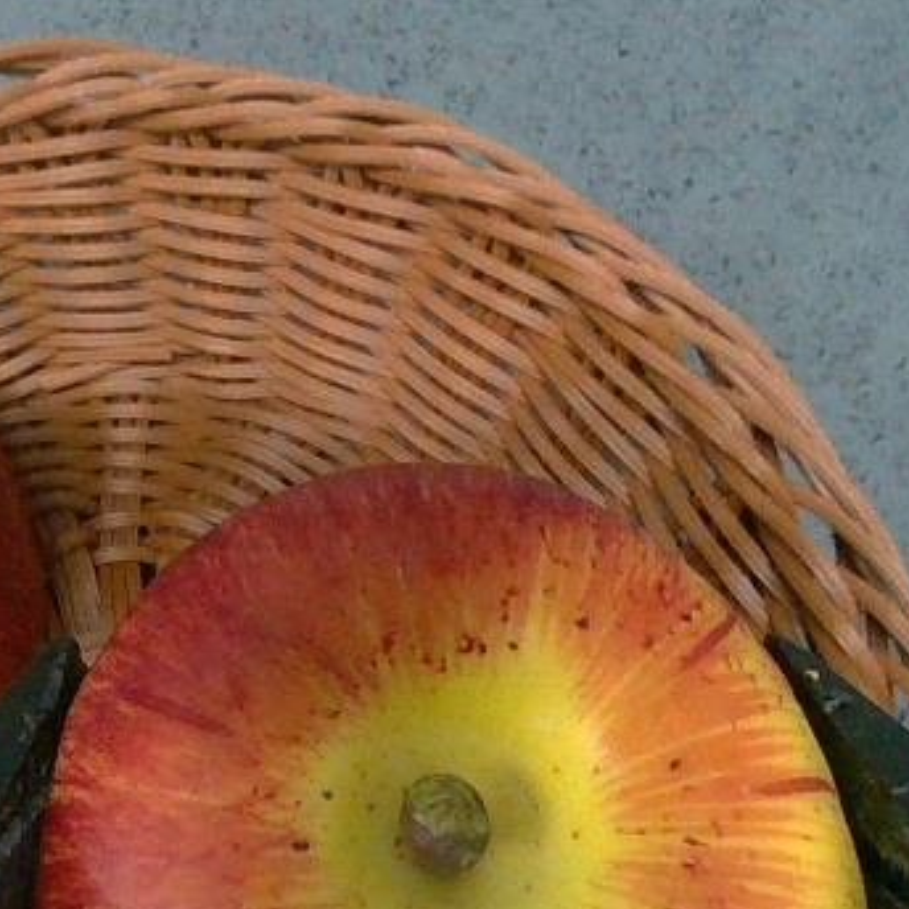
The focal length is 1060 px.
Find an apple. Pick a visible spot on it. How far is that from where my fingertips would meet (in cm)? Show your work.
Where the fingertips would meet: pixel (399, 657), depth ~ 10.2 cm
Apple: pixel (432, 764), depth ~ 7.5 cm
Forward = object depth - fingertip depth = 7.5 - 10.2 = -2.7 cm
Right of the fingertips ~ 0.0 cm
Down from the fingertips ~ 0.2 cm
Total distance = sqrt(forward**2 + right**2 + down**2) = sqrt((-2.7)**2 + 0.0**2 + 0.2**2) = 2.7 cm
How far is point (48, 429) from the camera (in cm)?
20.5
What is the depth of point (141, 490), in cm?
20.3
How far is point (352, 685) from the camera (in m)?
0.076
